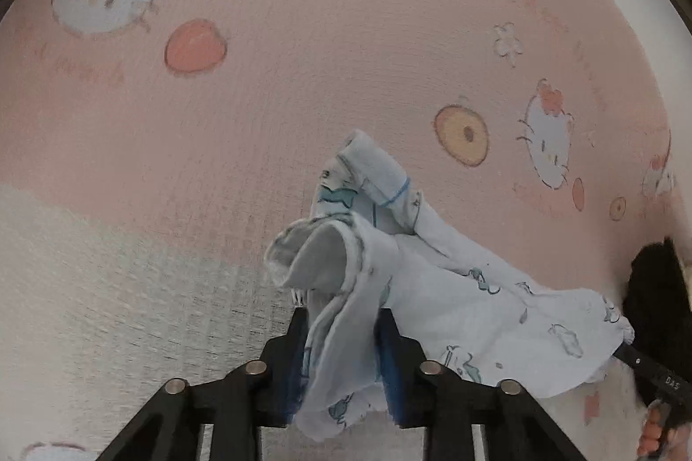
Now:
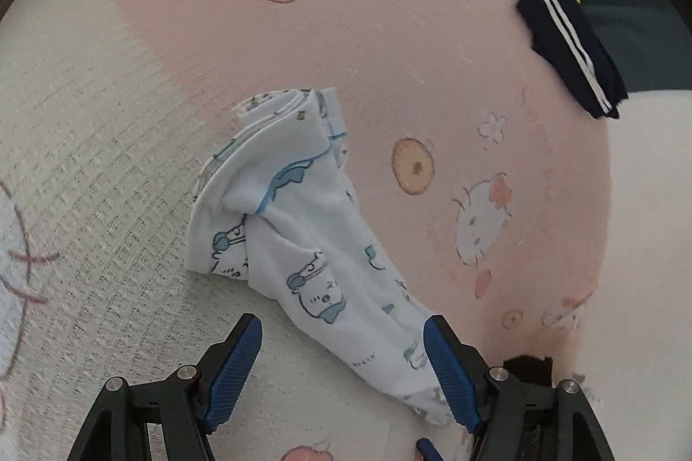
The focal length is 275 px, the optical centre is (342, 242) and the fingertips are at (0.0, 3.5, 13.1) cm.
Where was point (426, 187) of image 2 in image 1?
[488, 146]
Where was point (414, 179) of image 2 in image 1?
[472, 147]
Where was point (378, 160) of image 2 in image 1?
[431, 154]
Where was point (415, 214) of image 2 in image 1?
[493, 181]
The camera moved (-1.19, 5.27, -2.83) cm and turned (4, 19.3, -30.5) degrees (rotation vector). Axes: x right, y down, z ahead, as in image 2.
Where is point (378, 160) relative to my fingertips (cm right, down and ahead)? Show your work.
Same point in image 1: (431, 154)
Lens distortion: small
With the camera's turn undone = (431, 154) rotated by (-4, -19.3, 30.5) degrees = (363, 209)
Disparity in y = 209 - 160 = 49 px
Pixels from centre = 209 - 242 = -33 px
Depth = (focal length · move down - pixels from centre · move ahead) / disparity = (275 · 5.27 - (-33) · (-2.83)) / 49 = (1449.25 - 93.39) / 49 = 1355.86 / 49 = 27.7 cm
Right of the camera ≈ 3.8 cm
Down from the camera ≈ -8.7 cm
Offset = (right, down, depth) - fingertips = (3.8, -8.7, 27.7) - (0.0, 3.5, 13.1) = (3.8, -12.2, 14.6) cm
Between the fingers? no
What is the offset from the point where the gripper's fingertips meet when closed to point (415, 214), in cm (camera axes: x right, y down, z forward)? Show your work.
Same point in image 1: (493, 181)
Lens distortion: too large to triangulate
Estimated depth ≈ 31.2 cm
Right of the camera ≈ 8.5 cm
Down from the camera ≈ -3.4 cm
Offset = (right, down, depth) - fingertips = (8.5, -3.4, 31.2) - (0.0, 3.5, 13.1) = (8.5, -6.9, 18.1) cm
Between the fingers? no
